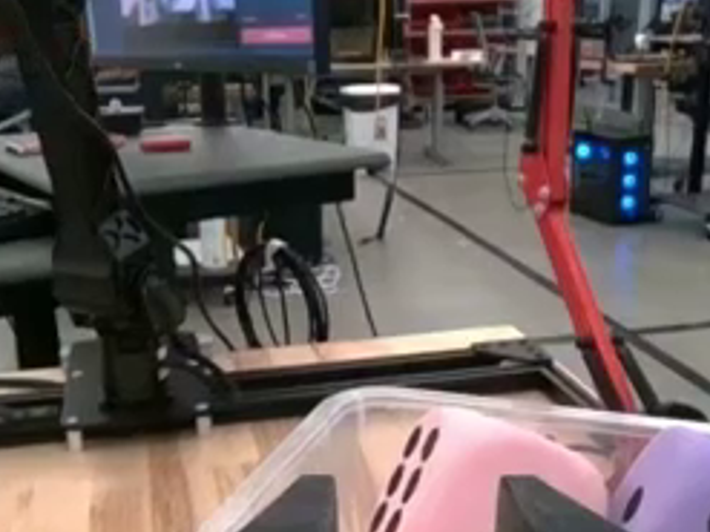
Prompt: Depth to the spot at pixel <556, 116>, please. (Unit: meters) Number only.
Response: 0.64

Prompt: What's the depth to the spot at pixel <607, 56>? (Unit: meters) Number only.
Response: 5.26

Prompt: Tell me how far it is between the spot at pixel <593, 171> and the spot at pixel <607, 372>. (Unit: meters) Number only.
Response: 4.63

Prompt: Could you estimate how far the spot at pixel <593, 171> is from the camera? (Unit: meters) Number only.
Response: 5.05

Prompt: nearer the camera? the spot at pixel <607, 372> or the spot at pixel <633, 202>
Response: spot at pixel <607, 372>

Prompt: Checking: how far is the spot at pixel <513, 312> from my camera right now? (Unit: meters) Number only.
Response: 3.50

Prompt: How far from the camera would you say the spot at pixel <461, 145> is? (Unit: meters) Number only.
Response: 6.06

